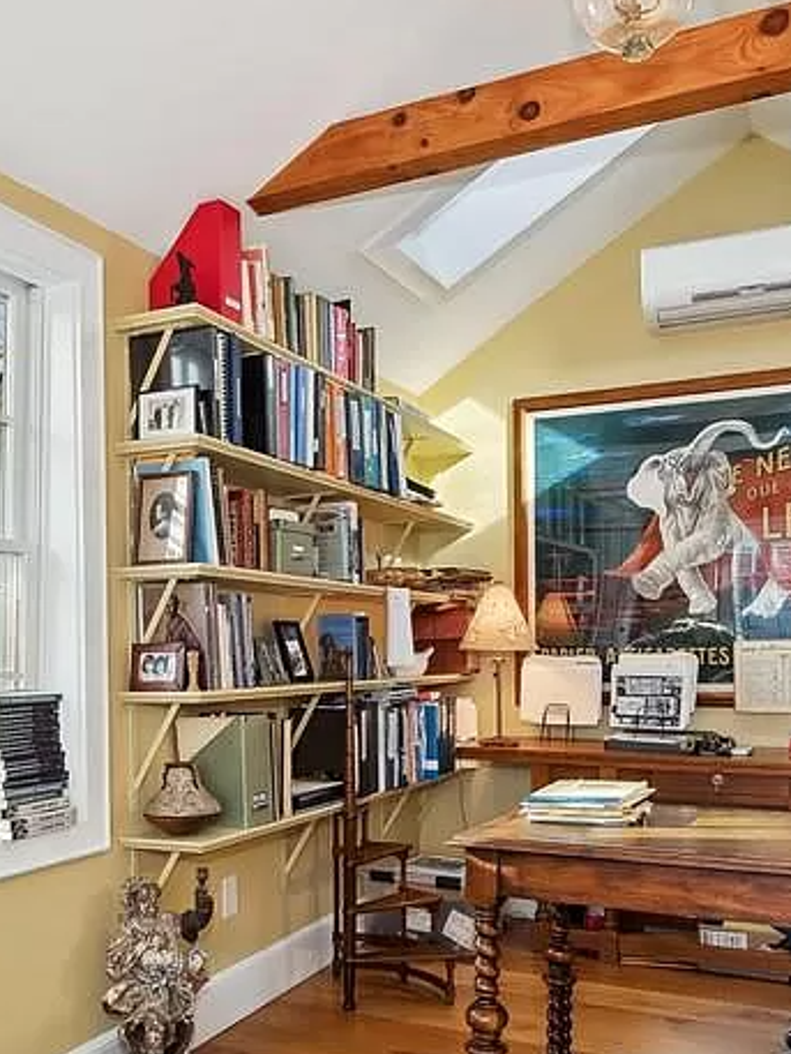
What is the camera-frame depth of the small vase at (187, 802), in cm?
289.8
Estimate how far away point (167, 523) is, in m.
2.88
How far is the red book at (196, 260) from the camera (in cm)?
296.7
